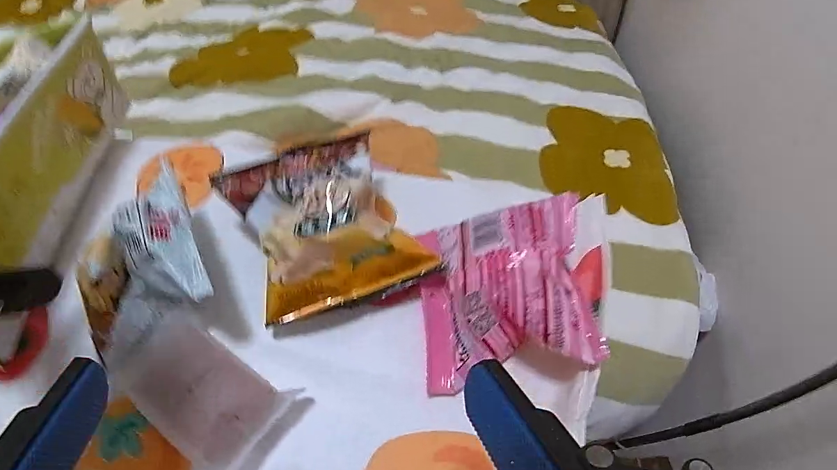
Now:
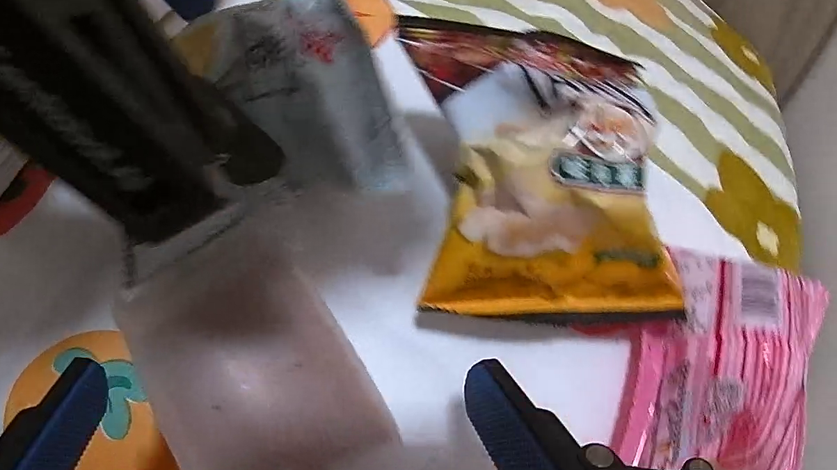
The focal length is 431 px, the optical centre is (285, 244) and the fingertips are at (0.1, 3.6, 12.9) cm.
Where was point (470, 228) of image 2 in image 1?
[274, 277]
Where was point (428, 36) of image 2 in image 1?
[227, 184]
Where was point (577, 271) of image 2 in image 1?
[344, 275]
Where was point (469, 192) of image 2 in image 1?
[271, 259]
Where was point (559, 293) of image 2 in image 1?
[345, 289]
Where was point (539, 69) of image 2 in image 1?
[288, 177]
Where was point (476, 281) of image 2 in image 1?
[287, 302]
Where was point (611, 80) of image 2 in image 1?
[342, 157]
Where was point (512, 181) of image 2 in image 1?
[282, 246]
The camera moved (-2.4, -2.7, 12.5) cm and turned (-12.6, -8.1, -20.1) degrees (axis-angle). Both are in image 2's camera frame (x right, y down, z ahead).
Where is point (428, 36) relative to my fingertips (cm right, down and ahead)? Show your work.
Same point in image 1: (227, 184)
Lens distortion: too large to triangulate
Estimated depth ≈ 13.8 cm
Right of the camera ≈ 5.3 cm
Down from the camera ≈ -7.6 cm
From the fingertips = (right, down, depth) - fingertips = (5.3, -7.6, 13.8) - (0.1, 3.6, 12.9) = (5.2, -11.2, 0.9) cm
If I closed now, would that point be between the fingertips? no
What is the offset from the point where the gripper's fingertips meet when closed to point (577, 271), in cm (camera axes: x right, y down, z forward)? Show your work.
Same point in image 1: (344, 275)
Lens distortion: too large to triangulate
Estimated depth ≈ 11.4 cm
Right of the camera ≈ 9.3 cm
Down from the camera ≈ 0.9 cm
From the fingertips = (right, down, depth) - fingertips = (9.3, 0.9, 11.4) - (0.1, 3.6, 12.9) = (9.2, -2.7, -1.5) cm
If I closed now, would that point be between the fingertips? no
